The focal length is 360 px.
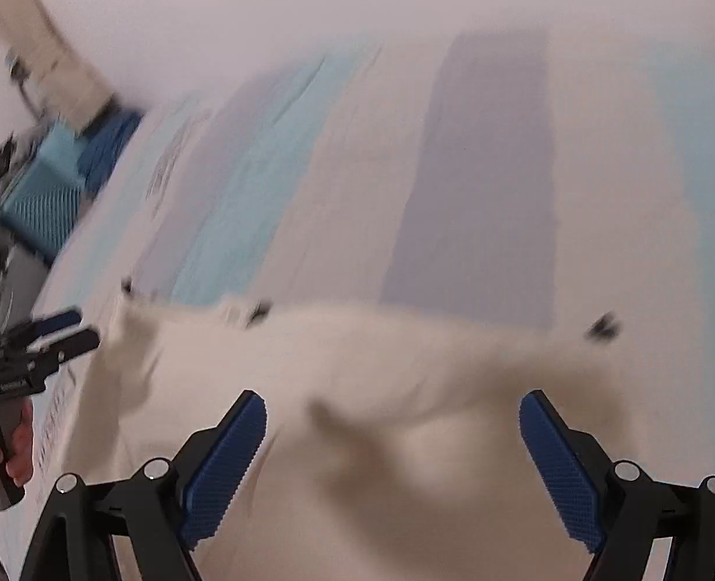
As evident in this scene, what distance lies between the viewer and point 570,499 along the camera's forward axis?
2.61 inches

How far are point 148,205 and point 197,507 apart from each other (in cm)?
67.9

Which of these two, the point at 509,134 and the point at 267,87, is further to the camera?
the point at 267,87

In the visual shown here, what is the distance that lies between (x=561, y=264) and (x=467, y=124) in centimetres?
20.6

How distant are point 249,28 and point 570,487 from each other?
34.01 inches

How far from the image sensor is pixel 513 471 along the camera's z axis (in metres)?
0.163

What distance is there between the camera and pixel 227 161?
53.2 centimetres

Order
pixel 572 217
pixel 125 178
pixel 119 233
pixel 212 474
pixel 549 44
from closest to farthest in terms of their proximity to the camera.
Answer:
pixel 212 474 → pixel 572 217 → pixel 549 44 → pixel 119 233 → pixel 125 178

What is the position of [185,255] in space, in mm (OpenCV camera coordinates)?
(-236, -49, 449)

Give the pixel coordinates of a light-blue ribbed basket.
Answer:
(49, 196)

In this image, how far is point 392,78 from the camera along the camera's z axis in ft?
1.503

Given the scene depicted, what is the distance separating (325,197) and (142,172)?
1.873 ft

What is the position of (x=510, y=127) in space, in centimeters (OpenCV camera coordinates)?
(16.1, -17.9, 33.4)

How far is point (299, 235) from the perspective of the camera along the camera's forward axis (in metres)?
0.373

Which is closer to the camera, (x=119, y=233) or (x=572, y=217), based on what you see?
(x=572, y=217)

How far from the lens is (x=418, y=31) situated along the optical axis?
1.675 feet

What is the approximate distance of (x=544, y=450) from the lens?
0.284ft

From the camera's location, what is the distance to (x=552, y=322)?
8.84 inches
